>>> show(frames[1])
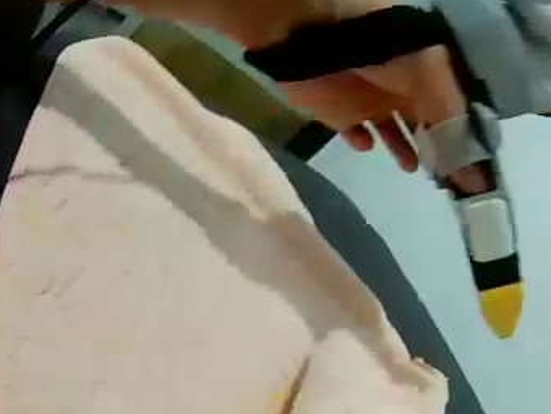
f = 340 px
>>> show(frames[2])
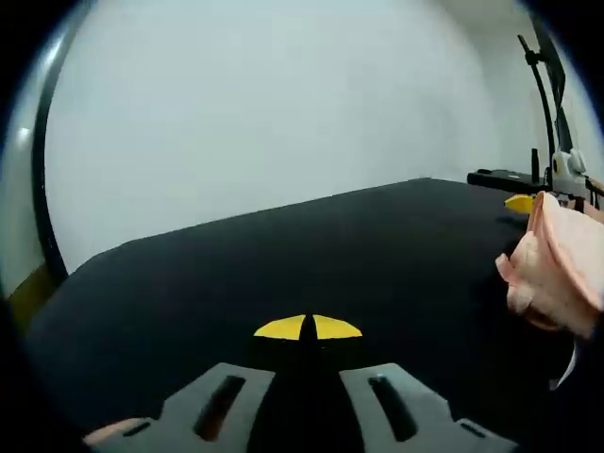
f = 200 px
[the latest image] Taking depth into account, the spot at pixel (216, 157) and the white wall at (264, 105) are 6.8 inches apart.
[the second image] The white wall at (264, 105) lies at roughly 16.5 inches from the camera.
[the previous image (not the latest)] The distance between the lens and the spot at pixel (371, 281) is 17.2 inches.
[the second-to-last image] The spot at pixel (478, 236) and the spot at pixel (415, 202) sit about 23.9 inches from each other.
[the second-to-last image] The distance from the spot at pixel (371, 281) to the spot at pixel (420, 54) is 14.1 inches.
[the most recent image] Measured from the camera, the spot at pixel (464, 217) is 9.8 inches away.
